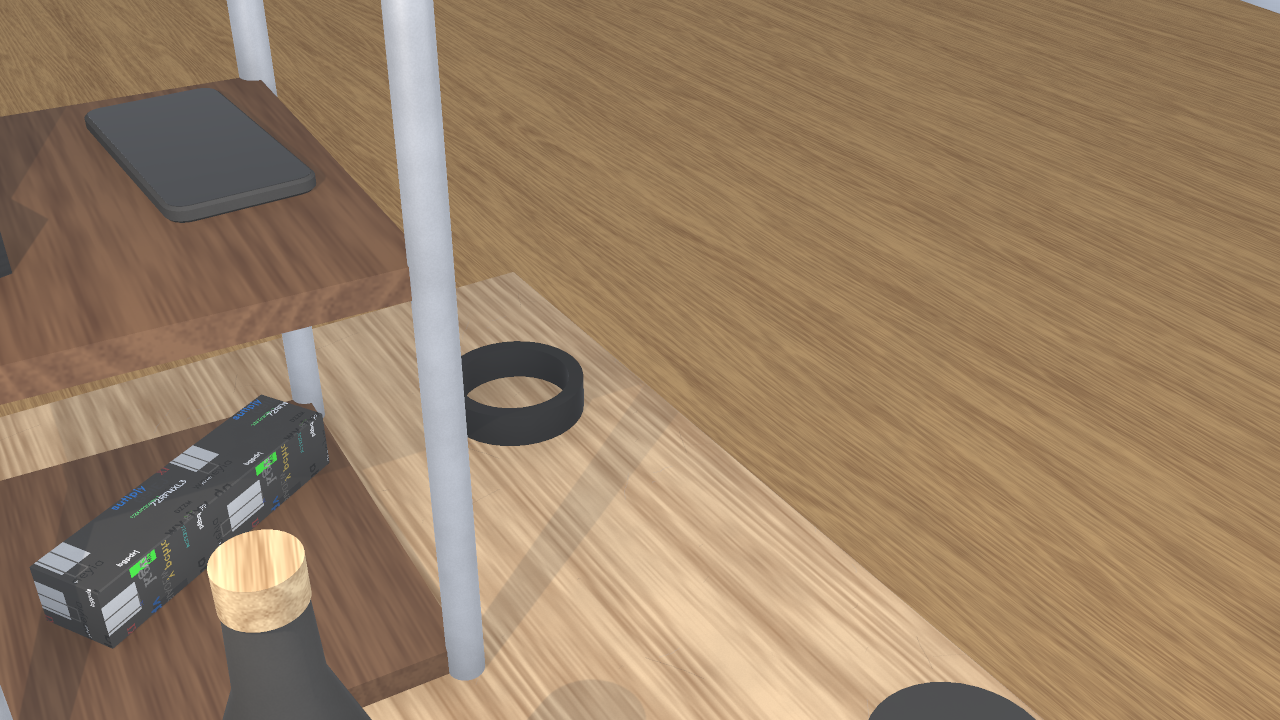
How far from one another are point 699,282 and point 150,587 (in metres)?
1.807

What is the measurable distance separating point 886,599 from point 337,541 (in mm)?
319

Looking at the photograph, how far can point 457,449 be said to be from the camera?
0.591 meters

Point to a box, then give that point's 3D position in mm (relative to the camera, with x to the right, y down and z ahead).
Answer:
(179,520), at (-252, 88, 691)

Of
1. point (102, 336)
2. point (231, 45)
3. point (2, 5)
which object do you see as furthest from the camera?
point (2, 5)

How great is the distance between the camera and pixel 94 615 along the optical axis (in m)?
0.653

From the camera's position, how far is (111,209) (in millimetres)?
589

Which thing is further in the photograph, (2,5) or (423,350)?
(2,5)

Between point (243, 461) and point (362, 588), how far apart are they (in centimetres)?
10.8

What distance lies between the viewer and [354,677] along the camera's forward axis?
2.124 feet

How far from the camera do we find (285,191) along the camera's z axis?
597 millimetres

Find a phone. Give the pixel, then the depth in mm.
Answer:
(198,154), 624 mm

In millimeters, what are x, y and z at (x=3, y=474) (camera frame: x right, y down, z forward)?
(-411, 74, 815)

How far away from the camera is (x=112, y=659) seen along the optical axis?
0.656 m

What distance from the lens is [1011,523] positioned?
1.818m

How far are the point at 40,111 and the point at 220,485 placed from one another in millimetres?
228

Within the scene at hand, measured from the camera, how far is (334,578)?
71.0 centimetres

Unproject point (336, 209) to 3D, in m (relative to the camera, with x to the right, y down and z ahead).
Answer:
(-0.142, -0.070, 0.591)

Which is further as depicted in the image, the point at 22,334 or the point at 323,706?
the point at 22,334
